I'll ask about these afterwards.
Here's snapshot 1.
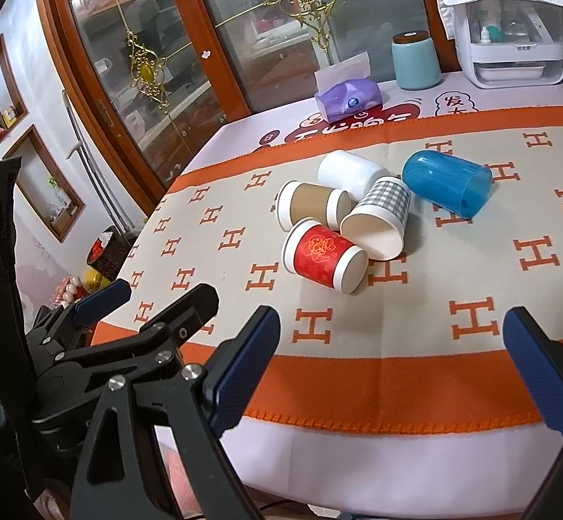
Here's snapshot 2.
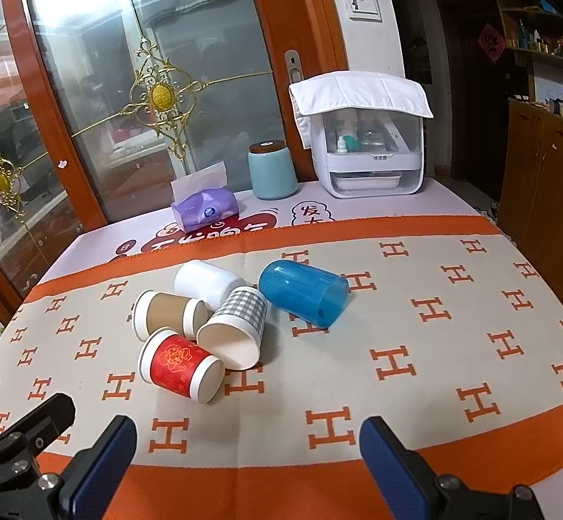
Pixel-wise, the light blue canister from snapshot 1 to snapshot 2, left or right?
Left.

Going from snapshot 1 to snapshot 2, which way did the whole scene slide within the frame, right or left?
Left.

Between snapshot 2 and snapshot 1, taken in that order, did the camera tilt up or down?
Down.

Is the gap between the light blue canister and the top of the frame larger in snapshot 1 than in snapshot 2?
No.

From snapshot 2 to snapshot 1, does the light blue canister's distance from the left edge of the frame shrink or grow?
Grow.

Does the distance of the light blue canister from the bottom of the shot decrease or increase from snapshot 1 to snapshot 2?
Decrease.

